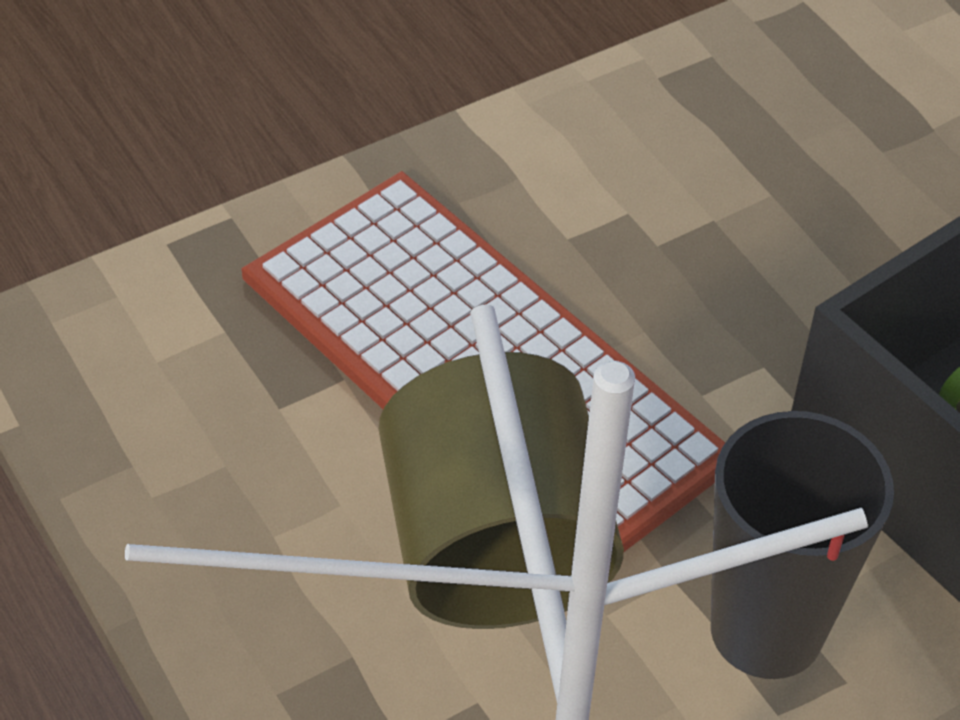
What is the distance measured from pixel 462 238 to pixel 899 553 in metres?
0.33

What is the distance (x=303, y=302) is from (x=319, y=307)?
1.1cm

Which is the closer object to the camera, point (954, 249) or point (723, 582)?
point (723, 582)

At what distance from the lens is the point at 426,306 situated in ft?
4.08

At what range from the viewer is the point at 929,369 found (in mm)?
1236

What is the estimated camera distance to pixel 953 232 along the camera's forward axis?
45.19 inches

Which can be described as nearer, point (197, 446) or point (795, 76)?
point (197, 446)

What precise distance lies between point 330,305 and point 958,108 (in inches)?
18.18

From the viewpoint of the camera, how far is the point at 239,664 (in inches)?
43.19

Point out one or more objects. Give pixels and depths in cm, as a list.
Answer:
- cup [776,495]: 79.4 cm

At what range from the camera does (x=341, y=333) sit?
1227 millimetres

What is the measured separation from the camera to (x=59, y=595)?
1835 millimetres

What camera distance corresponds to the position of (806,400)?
1.16 meters

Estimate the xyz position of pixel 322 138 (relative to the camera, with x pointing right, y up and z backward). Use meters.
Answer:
(-0.170, 0.240, -2.212)

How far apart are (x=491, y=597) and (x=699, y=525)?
0.956 ft

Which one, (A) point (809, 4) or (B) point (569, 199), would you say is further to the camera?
(A) point (809, 4)

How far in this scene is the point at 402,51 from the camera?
7.555 ft

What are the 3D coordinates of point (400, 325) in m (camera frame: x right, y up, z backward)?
(-0.048, 0.021, -1.230)
